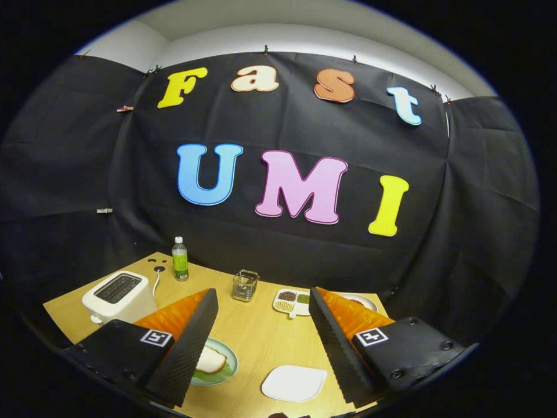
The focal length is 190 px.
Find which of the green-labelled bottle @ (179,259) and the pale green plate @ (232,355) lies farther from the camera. the green-labelled bottle
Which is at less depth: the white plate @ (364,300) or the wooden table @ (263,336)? the wooden table
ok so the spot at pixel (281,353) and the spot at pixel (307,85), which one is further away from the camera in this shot the spot at pixel (307,85)
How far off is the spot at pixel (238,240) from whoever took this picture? 81.5 cm
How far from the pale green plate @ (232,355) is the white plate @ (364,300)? 53.1 cm
